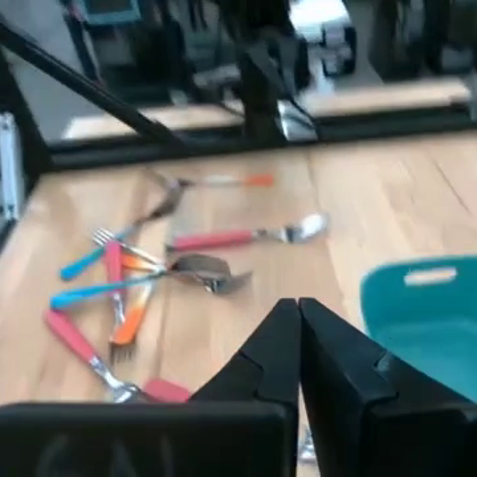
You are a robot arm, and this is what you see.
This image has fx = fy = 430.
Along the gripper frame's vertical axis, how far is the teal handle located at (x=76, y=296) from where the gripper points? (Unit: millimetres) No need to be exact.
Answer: 162 millimeters down.
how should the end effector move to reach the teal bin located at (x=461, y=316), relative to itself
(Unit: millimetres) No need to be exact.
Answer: 183 millimeters right; 153 millimeters down; 255 millimeters forward.
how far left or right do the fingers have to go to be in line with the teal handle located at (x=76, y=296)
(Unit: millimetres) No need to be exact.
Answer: 202 millimeters left.
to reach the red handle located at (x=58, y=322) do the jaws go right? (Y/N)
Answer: N.
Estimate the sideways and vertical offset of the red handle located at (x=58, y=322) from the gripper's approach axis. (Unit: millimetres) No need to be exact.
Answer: 214 millimeters left; 181 millimeters down.
